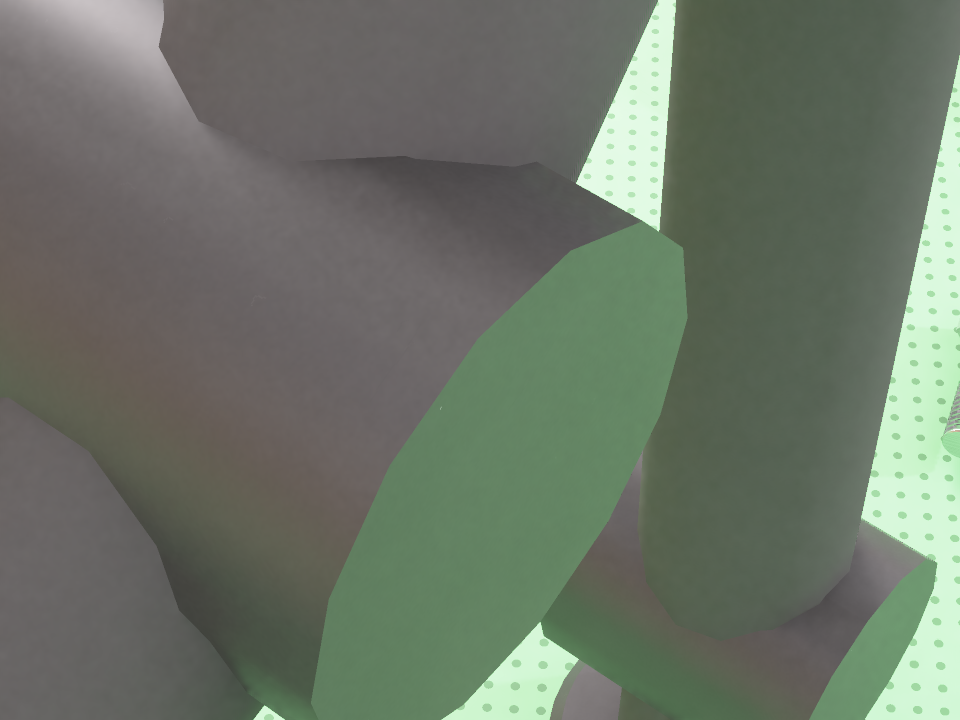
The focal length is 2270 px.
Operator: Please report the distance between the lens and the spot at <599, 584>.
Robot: 62.9 centimetres
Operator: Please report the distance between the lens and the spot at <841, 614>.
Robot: 60.4 centimetres
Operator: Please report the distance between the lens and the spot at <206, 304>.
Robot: 26.4 centimetres
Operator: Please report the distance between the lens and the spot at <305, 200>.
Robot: 26.7 centimetres
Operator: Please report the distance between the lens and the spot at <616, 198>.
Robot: 91.0 centimetres
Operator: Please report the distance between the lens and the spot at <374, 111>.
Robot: 27.1 centimetres
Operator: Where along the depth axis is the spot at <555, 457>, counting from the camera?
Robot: 29.3 centimetres
